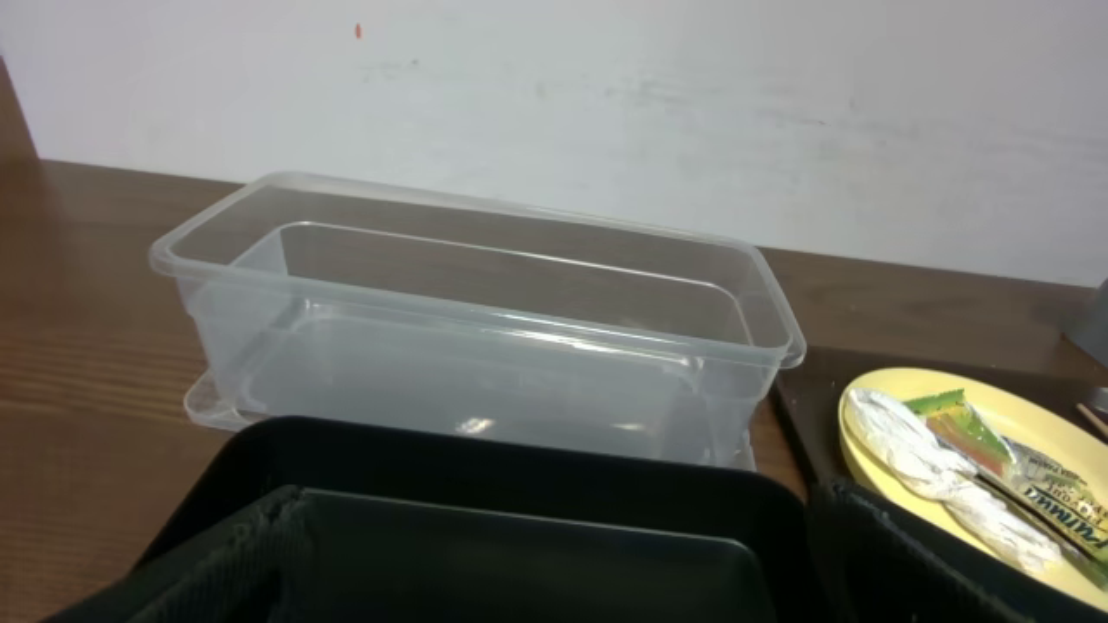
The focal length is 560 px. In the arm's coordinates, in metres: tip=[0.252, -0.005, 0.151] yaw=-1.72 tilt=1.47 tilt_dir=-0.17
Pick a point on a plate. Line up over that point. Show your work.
Plate: at (1017, 417)
Going straight down, the gripper lands: below the image
Offset right in the image ≈ 0.337 m
Offset up in the image ≈ 0.222 m
Image right, in the arm's axes = (cos(yaw), sin(yaw)) = (cos(-1.72), sin(-1.72)) = (-0.149, -0.989)
Image up, in the arm's axes = (-sin(yaw), cos(yaw)) = (0.989, -0.149)
Move = offset right × image right + offset up × image up = 0.337 × (-0.149, -0.989) + 0.222 × (0.989, -0.149) = (0.169, -0.366) m
Target = tip + move = (0.252, -0.005) + (0.169, -0.366) = (0.421, -0.371) m
Length of the move = √(0.169² + (-0.366)²) = 0.403 m
Already lined up (within 0.02 m)? 0.403 ≥ 0.02, so no
